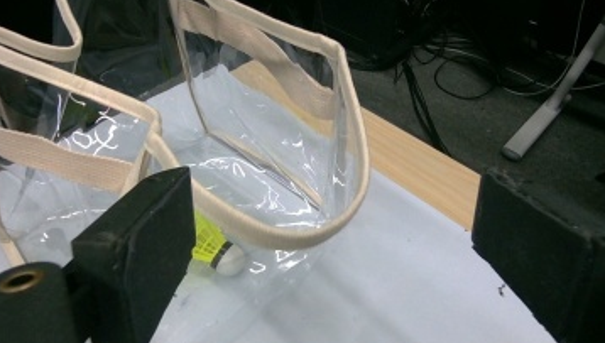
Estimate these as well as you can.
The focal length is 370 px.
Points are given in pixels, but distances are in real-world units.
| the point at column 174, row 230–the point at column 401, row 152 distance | 0.40 m |
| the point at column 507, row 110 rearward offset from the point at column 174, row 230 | 1.39 m |
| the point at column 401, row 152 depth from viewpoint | 0.45 m |
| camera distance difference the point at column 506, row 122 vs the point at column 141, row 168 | 1.25 m |
